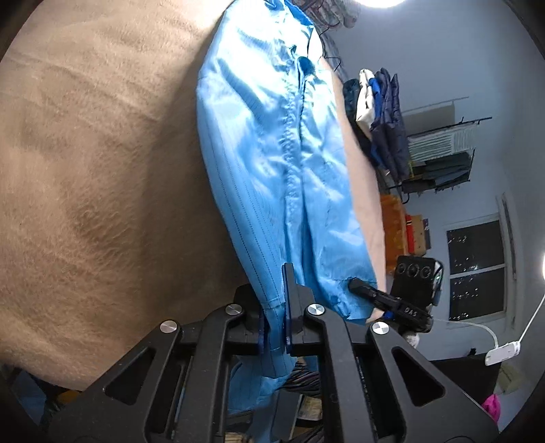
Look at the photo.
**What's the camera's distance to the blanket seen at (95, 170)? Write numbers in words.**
Nine centimetres.

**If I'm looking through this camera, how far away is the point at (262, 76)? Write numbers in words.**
Twenty-two centimetres.

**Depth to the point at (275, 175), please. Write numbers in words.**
Twenty-one centimetres.

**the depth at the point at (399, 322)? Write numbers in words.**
Eighteen centimetres.

